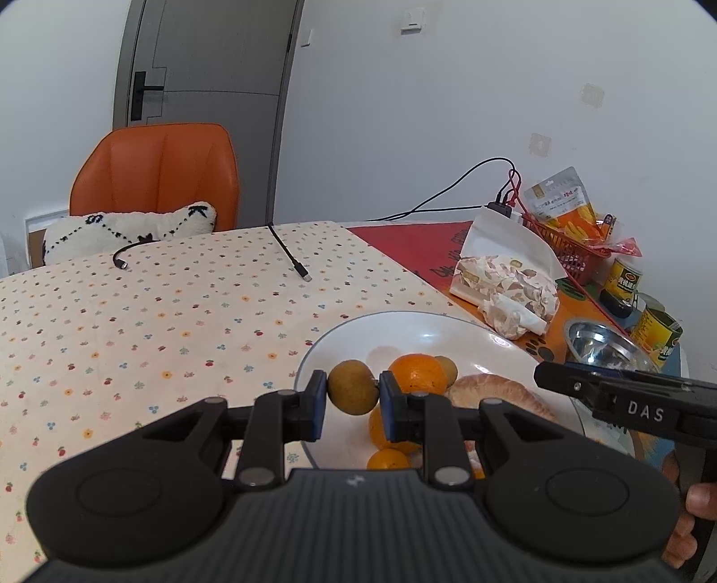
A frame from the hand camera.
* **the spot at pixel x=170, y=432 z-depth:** 7.7 centimeters
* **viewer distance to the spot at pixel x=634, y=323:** 46.5 centimeters
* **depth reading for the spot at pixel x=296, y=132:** 150.5 centimeters
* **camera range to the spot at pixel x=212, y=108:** 132.0 centimeters
